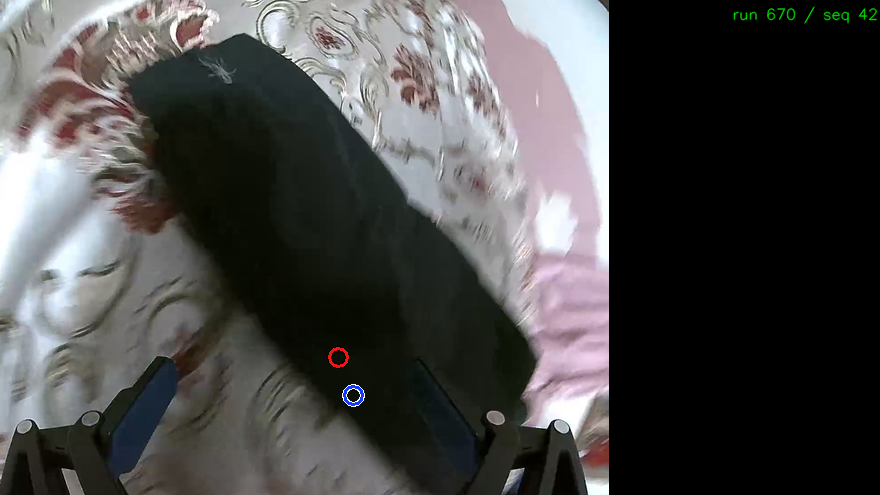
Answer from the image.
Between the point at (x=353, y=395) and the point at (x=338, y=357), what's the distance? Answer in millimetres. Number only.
24

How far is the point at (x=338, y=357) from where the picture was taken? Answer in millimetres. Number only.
142

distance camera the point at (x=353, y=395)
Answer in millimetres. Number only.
137

